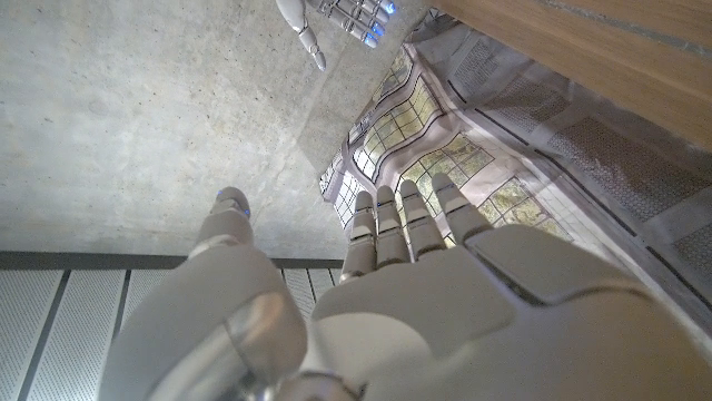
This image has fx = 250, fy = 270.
<question>From the camera's point of view, is point (94, 58) more than 1.5 m away? (Y/N)</question>
<answer>N</answer>
<question>I want the one farther from the camera, point (104, 90) or point (117, 292).</question>
<answer>Point (117, 292)</answer>
<question>How far away does point (61, 334) sit from the point where this was shot? (Unit: m) No need to be exact.</question>
<answer>Approx. 0.97 m</answer>
<question>What distance is point (288, 253) from the camera at? (Unit: m) No need to be exact.</question>
<answer>Approx. 1.73 m</answer>
